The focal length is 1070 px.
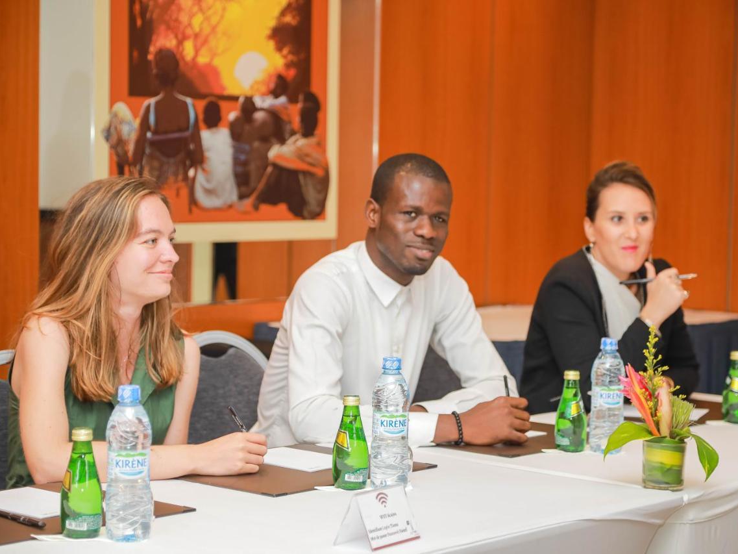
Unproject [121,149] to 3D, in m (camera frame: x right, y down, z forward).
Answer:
(-0.95, -0.49, 4.13)

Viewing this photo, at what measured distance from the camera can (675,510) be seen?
6.71 feet

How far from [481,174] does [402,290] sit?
321 cm

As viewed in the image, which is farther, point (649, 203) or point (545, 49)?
point (545, 49)

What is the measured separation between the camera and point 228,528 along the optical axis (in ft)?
5.59

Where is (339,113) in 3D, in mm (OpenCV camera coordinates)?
(-141, -789, 5174)

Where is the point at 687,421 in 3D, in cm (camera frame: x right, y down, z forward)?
(62, 28, 209)

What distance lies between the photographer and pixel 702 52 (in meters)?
6.12

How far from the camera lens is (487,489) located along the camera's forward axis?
205cm

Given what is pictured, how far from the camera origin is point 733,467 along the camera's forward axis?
2.34 meters

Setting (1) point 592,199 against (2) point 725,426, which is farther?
(1) point 592,199

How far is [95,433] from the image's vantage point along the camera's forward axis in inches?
92.8

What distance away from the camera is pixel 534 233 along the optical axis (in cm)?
644

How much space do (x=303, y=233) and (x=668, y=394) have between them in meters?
3.01

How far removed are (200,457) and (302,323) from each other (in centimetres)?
71

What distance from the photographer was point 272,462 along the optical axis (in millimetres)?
2239

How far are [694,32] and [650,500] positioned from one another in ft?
15.6

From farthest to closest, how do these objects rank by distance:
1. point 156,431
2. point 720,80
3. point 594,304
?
point 720,80
point 594,304
point 156,431

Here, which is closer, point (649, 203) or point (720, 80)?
point (649, 203)

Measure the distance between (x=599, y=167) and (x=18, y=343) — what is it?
15.6ft

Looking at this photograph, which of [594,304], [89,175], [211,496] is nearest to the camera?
[211,496]

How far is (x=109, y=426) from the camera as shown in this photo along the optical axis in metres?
1.72

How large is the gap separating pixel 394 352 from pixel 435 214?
0.40 metres
